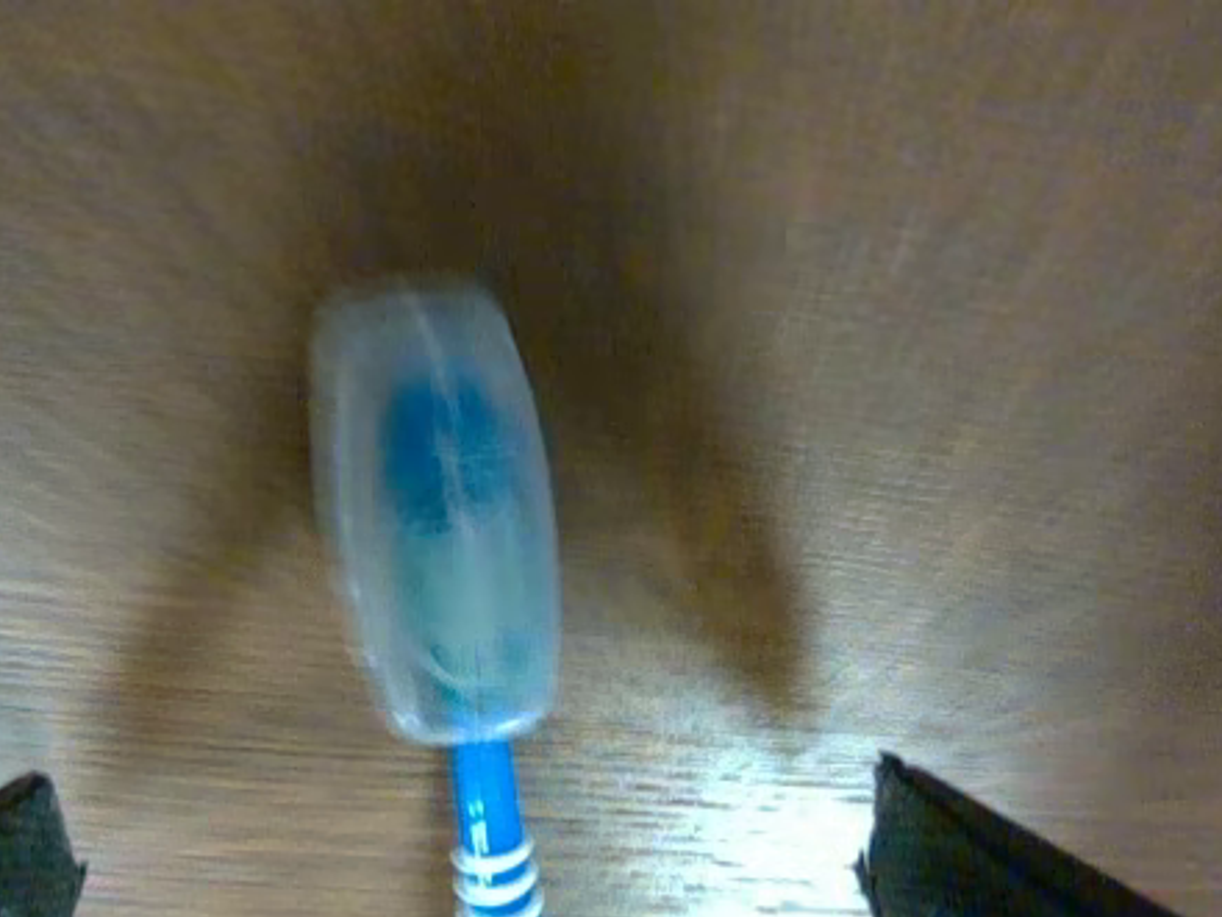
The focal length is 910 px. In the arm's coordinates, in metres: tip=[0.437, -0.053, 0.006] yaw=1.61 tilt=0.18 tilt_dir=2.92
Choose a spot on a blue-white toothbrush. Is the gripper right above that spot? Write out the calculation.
Blue-white toothbrush: pixel (434, 504)
Going straight down, the gripper lands at: (465, 776)
Gap right in the image: about -0.004 m
Gap up in the image: about 0.036 m
Image right, in the arm's axes = (cos(yaw), sin(yaw)) = (cos(1.61), sin(1.61)) = (-0.039, 0.999)
Image up, in the arm's axes = (-sin(yaw), cos(yaw)) = (-0.999, -0.039)
Move = gap right * image right + gap up * image up = -0.004 * (-0.039, 0.999) + 0.036 * (-0.999, -0.039) = (-0.036, -0.005) m
New position = tip + move = (0.437, -0.053) + (-0.036, -0.005) = (0.401, -0.058) m
Distance to move = sqrt((-0.036)^2 + (-0.005)^2) = 0.036 m
Lined up (within 0.02 m)? 0.036 >= 0.02, so no
